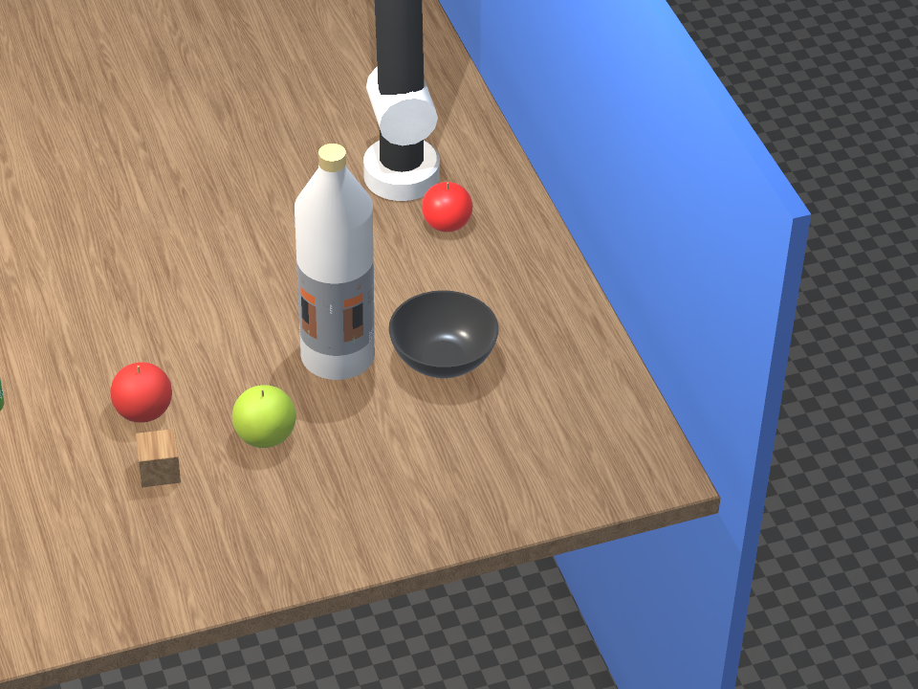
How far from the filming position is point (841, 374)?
378.7 centimetres

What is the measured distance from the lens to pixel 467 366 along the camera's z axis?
273.1 centimetres

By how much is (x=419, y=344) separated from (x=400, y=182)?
266 mm

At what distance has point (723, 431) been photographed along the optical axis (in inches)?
105.91

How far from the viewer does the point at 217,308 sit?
112.47 inches

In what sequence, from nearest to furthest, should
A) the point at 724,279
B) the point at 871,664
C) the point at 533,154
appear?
the point at 724,279 → the point at 533,154 → the point at 871,664

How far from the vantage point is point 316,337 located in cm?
273.3

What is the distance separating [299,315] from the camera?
2744mm

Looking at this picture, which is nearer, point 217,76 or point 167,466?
point 167,466

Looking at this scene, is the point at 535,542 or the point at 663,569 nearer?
the point at 535,542

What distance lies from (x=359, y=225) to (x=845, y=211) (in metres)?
1.65

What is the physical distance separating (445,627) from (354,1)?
2.965 feet

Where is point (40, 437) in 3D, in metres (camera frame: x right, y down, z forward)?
(-0.479, 0.107, 2.700)

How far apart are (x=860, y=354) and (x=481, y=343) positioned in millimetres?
1197

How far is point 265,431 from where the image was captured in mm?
2651

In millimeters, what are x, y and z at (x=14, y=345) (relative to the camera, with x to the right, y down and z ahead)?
(-529, 2, 2806)

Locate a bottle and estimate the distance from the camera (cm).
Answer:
(335, 270), 265.1 cm

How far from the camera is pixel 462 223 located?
115.60 inches
